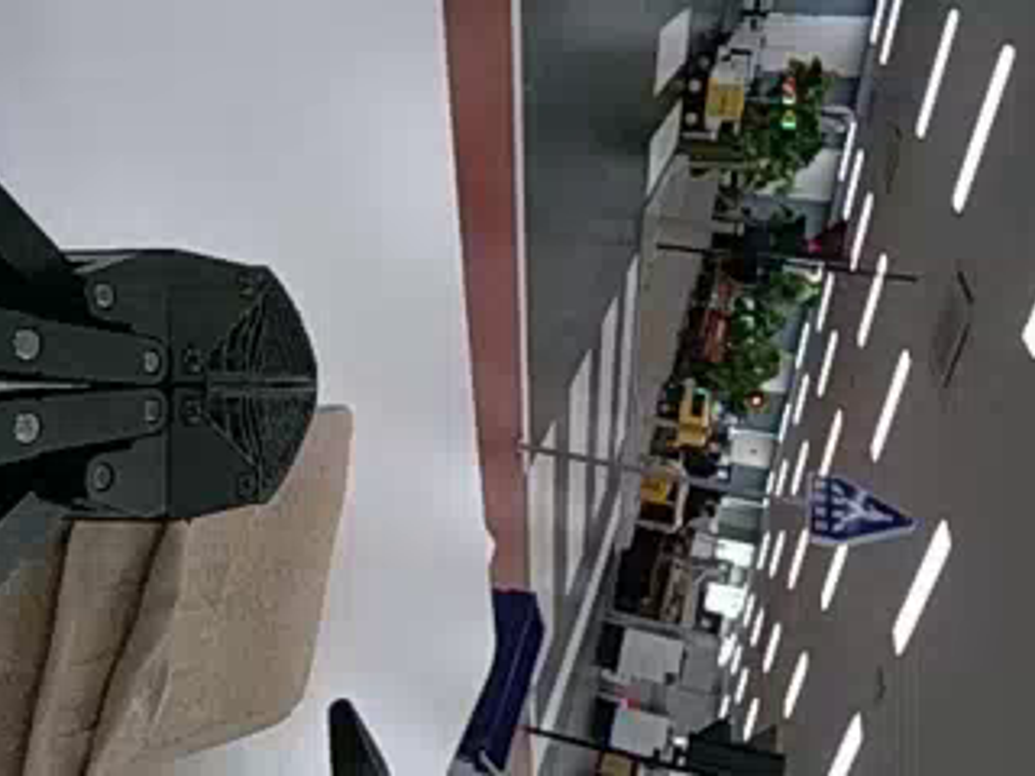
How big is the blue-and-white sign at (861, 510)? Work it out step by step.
Real size ≈ 44.6 cm
Edge pixels: (810, 510), (900, 510)
Size in pixels = 900 − 810 = 90 px
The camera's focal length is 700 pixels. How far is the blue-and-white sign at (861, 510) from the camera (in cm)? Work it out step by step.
Distance = focal length × real size ÷ size in pixels = 700 × 44.6 ÷ 90 = 346.9 cm
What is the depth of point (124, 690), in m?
0.278
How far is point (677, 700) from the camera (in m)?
8.495
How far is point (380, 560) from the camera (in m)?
0.568
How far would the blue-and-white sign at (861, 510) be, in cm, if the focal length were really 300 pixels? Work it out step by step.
Distance = focal length × real size ÷ size in pixels = 300 × 44.6 ÷ 90 = 148.7 cm
